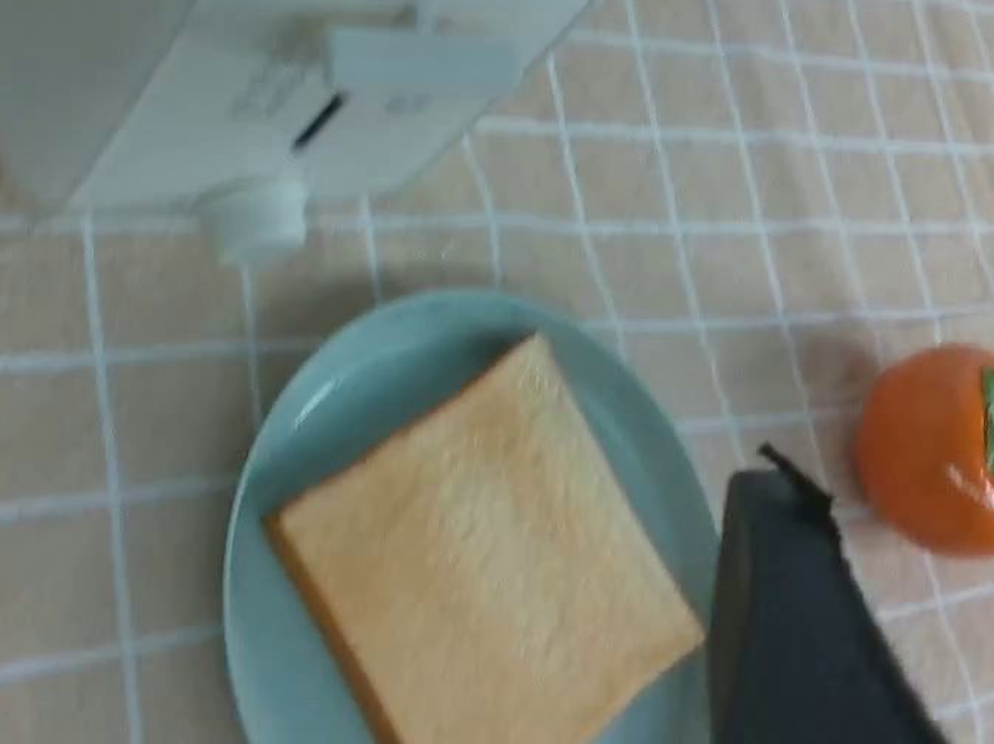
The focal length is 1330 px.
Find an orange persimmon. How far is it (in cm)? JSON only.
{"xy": [956, 436], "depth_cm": 50.1}
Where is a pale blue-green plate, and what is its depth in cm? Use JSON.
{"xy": [398, 362], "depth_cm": 44.3}
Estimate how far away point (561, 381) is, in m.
0.46
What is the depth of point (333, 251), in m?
0.45
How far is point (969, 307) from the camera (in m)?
0.62
